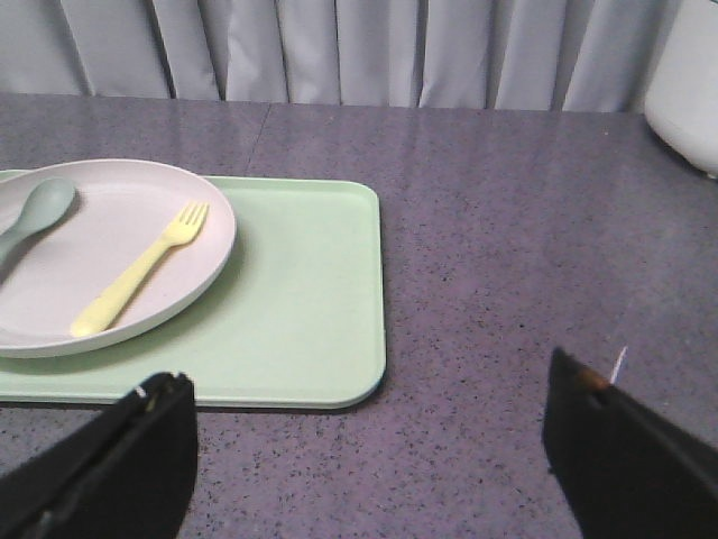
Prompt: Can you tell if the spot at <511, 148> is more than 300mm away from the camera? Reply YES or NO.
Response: YES

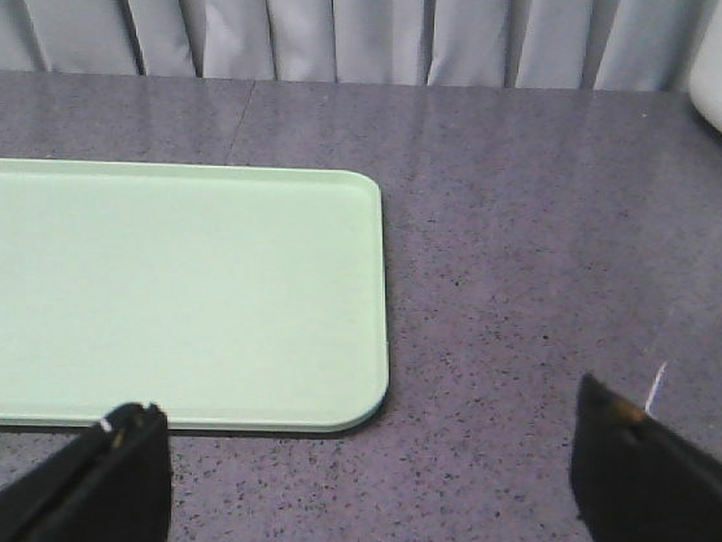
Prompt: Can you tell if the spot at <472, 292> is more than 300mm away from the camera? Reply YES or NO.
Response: YES

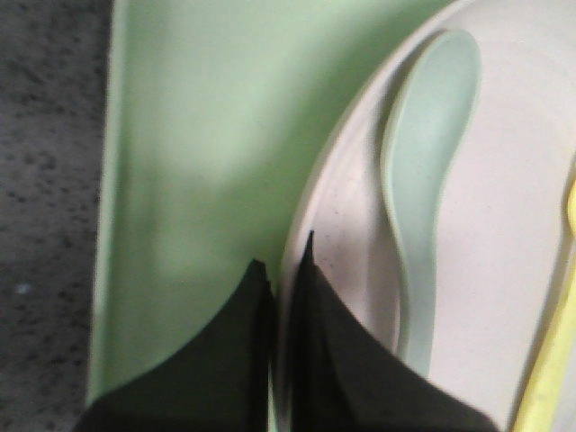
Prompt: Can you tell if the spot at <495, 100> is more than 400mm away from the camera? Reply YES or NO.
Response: NO

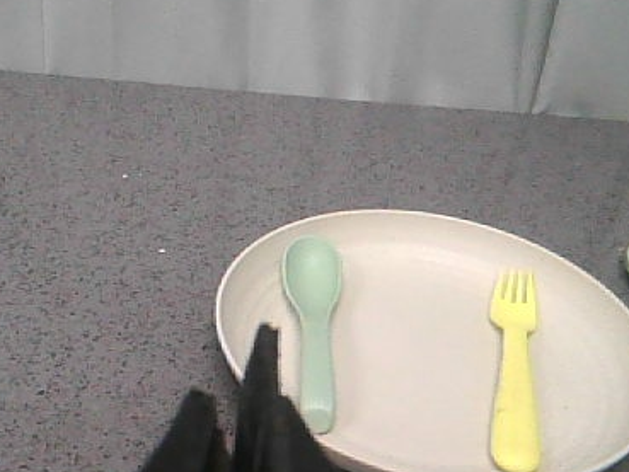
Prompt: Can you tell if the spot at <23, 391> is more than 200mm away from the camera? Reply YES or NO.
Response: YES

